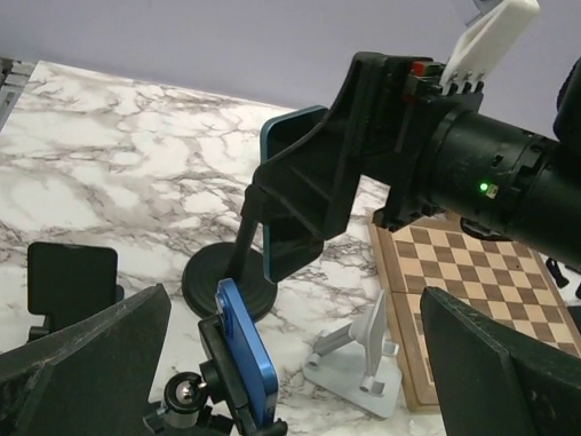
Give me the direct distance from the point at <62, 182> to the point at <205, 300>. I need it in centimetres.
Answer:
Around 24.5 cm.
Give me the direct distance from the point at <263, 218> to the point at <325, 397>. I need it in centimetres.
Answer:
Around 23.9 cm.
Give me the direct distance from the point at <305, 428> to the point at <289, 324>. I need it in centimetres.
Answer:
Around 11.9 cm.
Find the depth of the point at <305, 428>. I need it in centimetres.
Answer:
44.6 cm or so.
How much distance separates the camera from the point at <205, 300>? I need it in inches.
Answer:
19.6 in, roughly.
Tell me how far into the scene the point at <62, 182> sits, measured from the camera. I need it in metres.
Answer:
Looks like 0.572 m.
